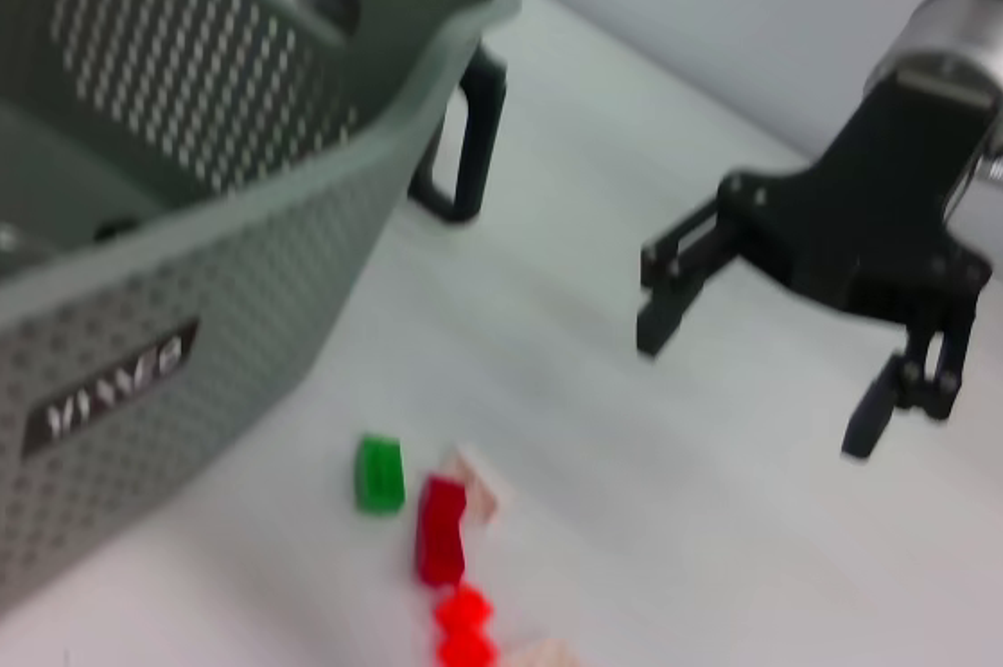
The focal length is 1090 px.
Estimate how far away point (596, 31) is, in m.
0.98
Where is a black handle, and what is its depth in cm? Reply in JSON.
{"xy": [483, 85], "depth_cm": 53.3}
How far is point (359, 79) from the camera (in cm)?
43.9
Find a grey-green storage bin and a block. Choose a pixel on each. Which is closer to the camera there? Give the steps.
Grey-green storage bin: at (259, 124), depth ≈ 47.2 cm
Block: at (379, 477), depth ≈ 42.9 cm
Comparison: 42.9 < 47.2
Answer: block
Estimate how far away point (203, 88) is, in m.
0.48
